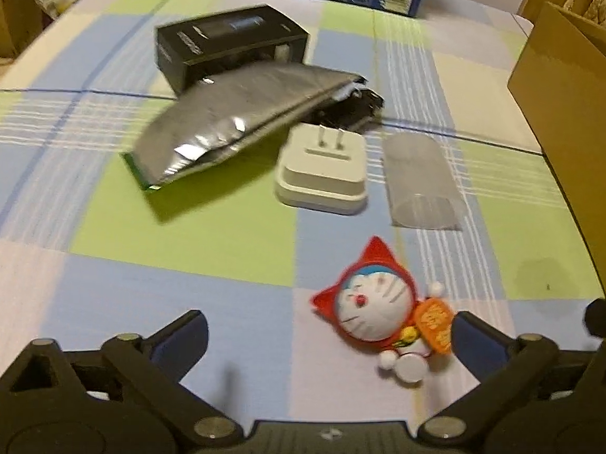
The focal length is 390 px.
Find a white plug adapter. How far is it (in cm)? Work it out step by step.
Position in the image: (323, 173)
Edges: (277, 161), (366, 176)
Size in the image = sqrt((366 - 277)**2 + (176 - 161)**2) = 90 px
Physical size ~ 6.1 cm
Distance = focal length * physical size / size in the image = 390 * 6.1 / 90 = 26.4 cm
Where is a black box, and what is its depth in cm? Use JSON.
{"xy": [231, 44], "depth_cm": 31.0}
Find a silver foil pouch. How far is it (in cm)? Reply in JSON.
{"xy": [236, 123], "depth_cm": 25.1}
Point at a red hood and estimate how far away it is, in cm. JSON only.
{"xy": [375, 252], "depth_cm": 20.5}
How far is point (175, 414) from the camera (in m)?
0.06
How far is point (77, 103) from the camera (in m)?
0.30
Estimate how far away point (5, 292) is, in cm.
18.4
